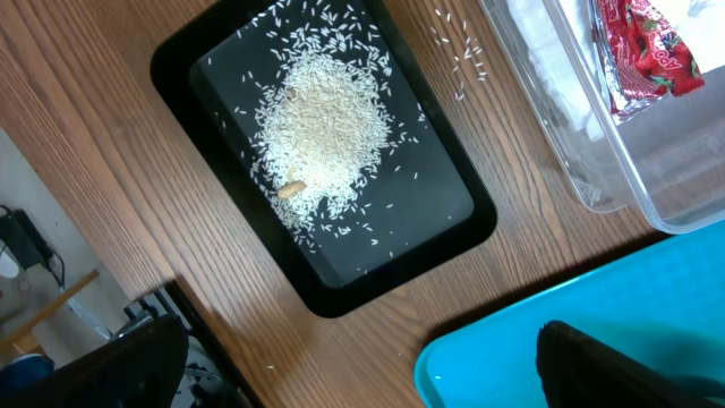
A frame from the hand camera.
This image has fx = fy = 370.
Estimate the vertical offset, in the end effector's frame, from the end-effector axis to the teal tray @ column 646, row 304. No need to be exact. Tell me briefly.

It's 17 centimeters down in the gripper's frame.

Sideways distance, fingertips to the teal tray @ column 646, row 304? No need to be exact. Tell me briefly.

I'd say 27 centimeters to the right.

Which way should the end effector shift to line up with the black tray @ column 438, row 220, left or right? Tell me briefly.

Right!

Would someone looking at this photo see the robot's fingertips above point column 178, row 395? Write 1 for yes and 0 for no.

1.

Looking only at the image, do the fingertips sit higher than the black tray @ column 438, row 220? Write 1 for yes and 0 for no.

0.

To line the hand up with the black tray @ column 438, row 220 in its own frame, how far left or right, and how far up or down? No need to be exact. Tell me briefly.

You'd move 7 centimeters to the right and 9 centimeters down.

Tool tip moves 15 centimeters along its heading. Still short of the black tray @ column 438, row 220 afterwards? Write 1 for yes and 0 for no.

1

